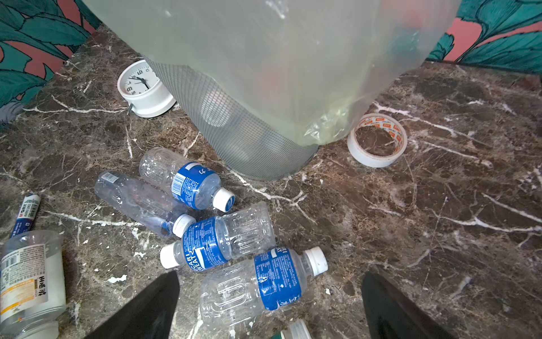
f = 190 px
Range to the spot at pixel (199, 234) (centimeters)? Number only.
25
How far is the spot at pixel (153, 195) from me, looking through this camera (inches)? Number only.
12
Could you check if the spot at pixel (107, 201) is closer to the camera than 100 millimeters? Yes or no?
no
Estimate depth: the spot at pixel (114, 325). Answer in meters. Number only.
0.06
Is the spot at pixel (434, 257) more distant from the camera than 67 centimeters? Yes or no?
no
